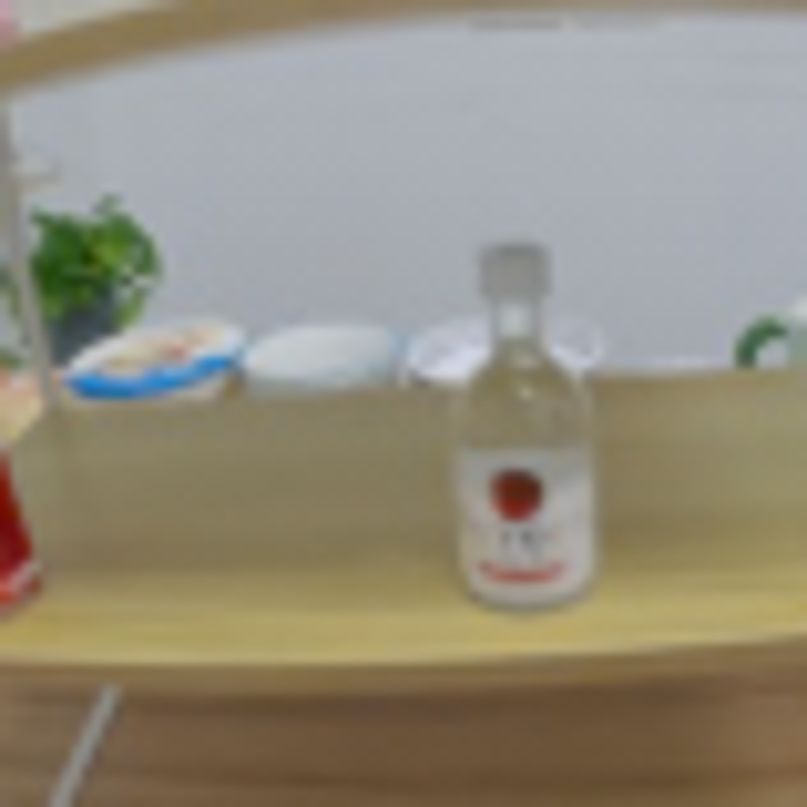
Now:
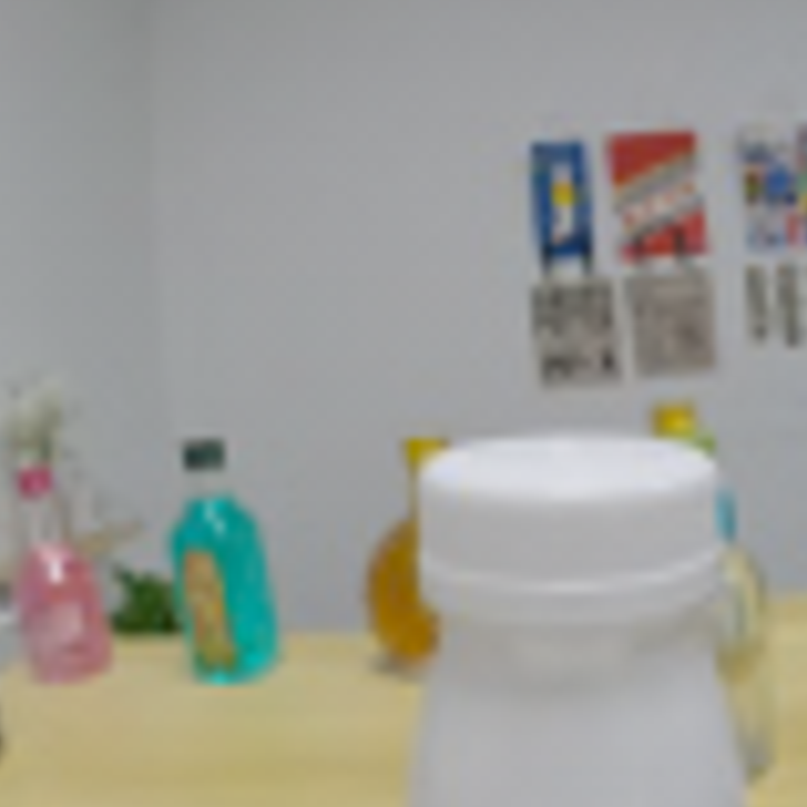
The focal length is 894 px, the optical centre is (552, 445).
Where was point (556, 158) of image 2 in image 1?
out of view
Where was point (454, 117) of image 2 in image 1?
out of view
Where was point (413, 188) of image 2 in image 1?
out of view
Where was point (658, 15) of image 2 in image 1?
out of view
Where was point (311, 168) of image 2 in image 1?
out of view
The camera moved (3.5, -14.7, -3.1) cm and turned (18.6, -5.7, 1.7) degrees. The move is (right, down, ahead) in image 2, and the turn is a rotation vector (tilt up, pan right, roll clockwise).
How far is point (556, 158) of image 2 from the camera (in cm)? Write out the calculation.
Same point in image 1: out of view, so can't triangulate
Estimated depth ~ 200.1 cm
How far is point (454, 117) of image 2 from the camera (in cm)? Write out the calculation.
Same point in image 1: out of view, so can't triangulate
Estimated depth ~ 200.2 cm
